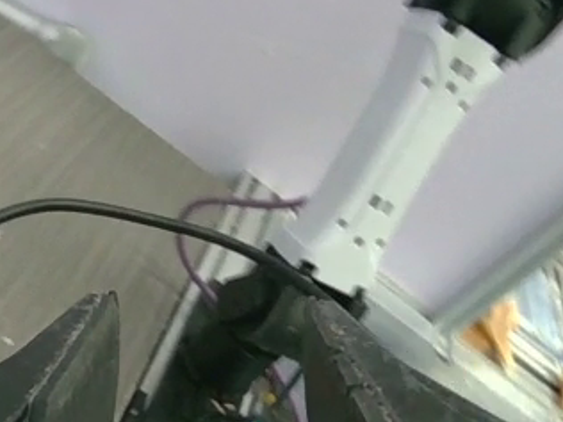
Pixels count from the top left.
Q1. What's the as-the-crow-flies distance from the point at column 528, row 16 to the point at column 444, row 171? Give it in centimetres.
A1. It comes to 34.6 centimetres.

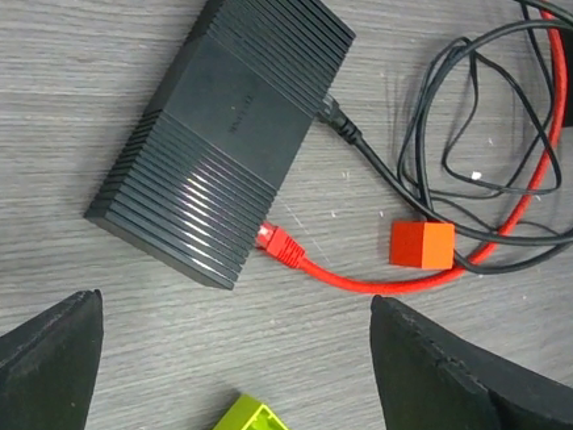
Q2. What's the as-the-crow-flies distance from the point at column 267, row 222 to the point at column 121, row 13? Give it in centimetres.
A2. It comes to 11.3 centimetres.

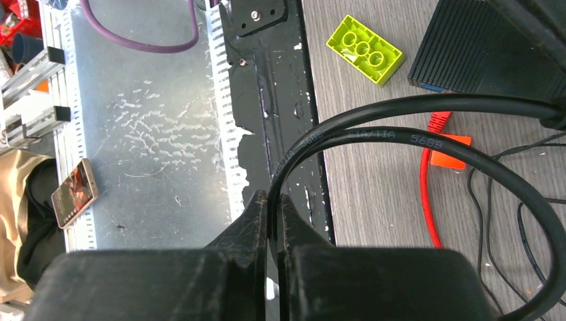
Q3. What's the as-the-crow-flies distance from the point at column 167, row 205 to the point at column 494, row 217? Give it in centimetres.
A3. It comes to 39.0 centimetres.

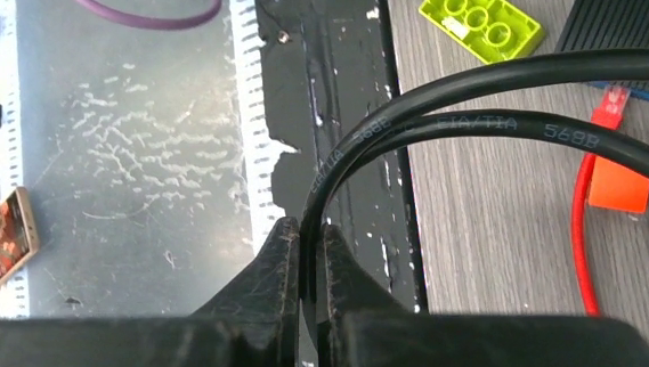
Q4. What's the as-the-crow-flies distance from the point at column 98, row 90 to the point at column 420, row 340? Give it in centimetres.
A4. It comes to 52.2 centimetres.

